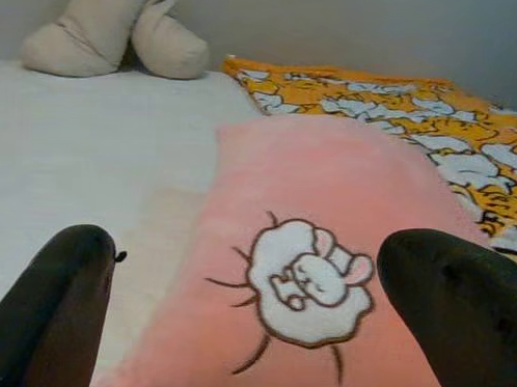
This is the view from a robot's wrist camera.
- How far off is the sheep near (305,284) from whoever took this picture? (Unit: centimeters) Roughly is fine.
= 23
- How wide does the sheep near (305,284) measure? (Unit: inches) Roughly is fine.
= 3
